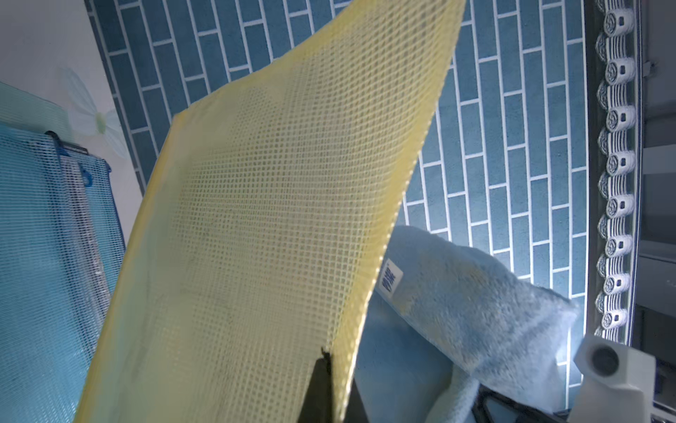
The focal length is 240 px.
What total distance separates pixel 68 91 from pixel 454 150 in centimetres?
59.8

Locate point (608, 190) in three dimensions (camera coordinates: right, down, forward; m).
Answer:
(0.582, -0.071, 0.495)

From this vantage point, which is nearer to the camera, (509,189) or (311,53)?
(311,53)

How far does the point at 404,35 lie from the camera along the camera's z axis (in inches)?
3.40

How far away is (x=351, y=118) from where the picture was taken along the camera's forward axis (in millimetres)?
102

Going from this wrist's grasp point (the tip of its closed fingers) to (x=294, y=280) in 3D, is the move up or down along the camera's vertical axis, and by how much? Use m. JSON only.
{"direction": "up", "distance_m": 0.027}

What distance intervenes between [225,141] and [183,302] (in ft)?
0.303

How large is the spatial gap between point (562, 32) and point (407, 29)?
0.609 m

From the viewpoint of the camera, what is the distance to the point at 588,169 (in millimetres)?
489

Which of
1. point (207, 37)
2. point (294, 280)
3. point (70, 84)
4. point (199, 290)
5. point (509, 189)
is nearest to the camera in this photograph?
point (294, 280)

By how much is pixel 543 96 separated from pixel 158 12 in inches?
28.18

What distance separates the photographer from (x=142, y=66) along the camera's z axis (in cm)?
41.5

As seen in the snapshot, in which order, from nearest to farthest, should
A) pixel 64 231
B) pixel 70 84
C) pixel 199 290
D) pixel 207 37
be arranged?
pixel 199 290 → pixel 64 231 → pixel 70 84 → pixel 207 37

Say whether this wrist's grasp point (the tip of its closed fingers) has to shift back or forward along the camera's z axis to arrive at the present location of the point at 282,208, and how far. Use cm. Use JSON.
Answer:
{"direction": "forward", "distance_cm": 2.1}

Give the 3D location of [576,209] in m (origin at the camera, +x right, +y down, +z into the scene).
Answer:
(0.522, -0.034, 0.501)

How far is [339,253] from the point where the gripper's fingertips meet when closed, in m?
0.040

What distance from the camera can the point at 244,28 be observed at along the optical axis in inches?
16.16

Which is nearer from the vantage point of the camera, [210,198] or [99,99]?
[210,198]

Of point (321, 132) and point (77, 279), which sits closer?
point (321, 132)

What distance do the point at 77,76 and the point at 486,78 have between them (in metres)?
0.652

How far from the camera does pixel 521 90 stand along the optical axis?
0.458m

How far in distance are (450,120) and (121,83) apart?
60.3 centimetres

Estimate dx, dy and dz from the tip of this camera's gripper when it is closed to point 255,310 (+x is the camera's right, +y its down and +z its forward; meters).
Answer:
(-0.037, -0.012, 0.022)

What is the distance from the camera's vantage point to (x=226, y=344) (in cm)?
12.2

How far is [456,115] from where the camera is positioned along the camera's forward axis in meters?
0.456

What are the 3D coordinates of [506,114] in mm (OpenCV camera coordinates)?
(344, -206, 462)

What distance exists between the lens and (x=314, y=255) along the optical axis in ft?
0.347
